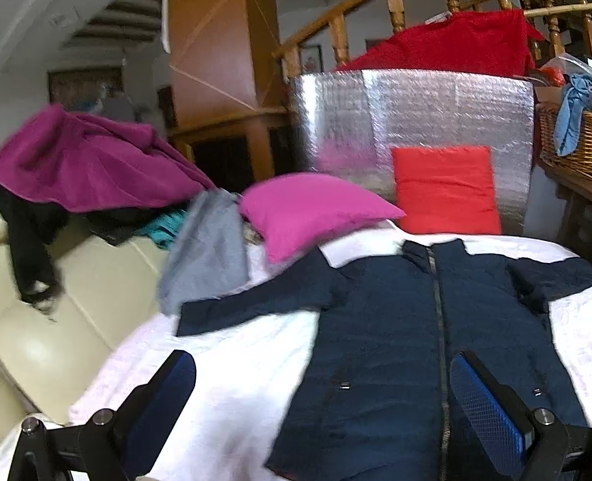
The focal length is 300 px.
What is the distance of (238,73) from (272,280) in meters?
0.798

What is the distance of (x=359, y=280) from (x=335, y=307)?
106mm

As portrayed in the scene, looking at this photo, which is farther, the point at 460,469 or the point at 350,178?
the point at 350,178

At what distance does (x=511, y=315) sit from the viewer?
46.8cm

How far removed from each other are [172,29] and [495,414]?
144.7 cm

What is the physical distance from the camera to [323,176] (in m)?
0.941

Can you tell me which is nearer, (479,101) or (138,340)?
(138,340)

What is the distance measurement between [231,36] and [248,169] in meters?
0.548

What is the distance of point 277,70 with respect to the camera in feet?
3.929

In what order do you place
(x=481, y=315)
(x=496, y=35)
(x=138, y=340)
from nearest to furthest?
(x=481, y=315) < (x=138, y=340) < (x=496, y=35)

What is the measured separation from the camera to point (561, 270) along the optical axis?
538 mm

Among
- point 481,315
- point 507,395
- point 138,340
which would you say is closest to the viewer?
point 507,395

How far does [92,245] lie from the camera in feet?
2.172

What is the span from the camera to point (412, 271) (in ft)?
2.270

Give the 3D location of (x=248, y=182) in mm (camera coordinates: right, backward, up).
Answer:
(-190, -1173, 233)

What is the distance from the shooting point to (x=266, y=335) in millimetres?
580

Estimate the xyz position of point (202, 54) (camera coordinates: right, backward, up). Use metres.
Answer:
(-0.384, -0.990, 0.747)

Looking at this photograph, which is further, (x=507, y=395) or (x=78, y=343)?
(x=78, y=343)

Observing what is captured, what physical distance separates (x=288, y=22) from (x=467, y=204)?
4.406 m

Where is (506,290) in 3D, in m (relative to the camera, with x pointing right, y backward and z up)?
(0.473, -0.546, -0.105)

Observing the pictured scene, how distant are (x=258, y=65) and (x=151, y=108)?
418.1cm

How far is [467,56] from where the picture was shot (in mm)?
879

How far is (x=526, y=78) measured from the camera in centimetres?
75.9
